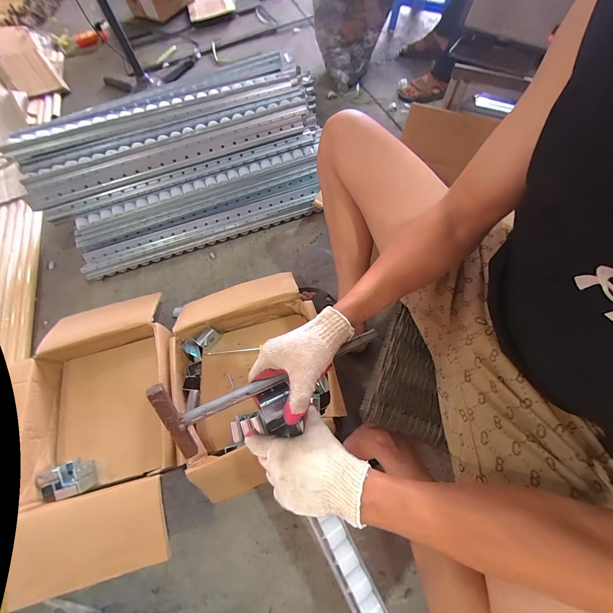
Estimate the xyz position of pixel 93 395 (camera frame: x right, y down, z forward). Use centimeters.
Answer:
(-52.7, 21.9, 66.8)

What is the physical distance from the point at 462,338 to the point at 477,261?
121mm

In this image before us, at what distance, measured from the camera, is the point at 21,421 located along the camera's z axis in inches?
23.05

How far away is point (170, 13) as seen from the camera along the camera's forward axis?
1.887m

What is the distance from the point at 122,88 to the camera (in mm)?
1472

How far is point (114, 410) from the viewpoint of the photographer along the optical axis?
65.1 cm

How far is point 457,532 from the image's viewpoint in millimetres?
255

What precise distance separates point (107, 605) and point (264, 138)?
3.831ft

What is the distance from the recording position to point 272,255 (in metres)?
0.843

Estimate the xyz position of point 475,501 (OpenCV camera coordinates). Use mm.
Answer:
(163, 189, 262)

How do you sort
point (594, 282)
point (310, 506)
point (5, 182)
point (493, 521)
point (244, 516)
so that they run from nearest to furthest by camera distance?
point (594, 282), point (493, 521), point (310, 506), point (244, 516), point (5, 182)

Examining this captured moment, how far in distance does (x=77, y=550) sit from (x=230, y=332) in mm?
472

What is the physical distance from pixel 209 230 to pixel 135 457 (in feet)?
2.068

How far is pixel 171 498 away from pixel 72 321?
509 millimetres

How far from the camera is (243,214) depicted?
34.53 inches

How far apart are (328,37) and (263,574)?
69.45 inches

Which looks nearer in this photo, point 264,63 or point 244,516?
point 244,516

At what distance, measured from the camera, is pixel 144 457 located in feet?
1.948

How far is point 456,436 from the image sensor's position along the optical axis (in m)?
0.367

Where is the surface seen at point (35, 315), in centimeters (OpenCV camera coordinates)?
(-87.2, 3.0, 87.2)

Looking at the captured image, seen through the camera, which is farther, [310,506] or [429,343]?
[429,343]

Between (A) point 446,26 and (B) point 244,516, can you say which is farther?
(A) point 446,26

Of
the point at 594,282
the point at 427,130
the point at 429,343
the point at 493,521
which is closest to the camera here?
the point at 594,282
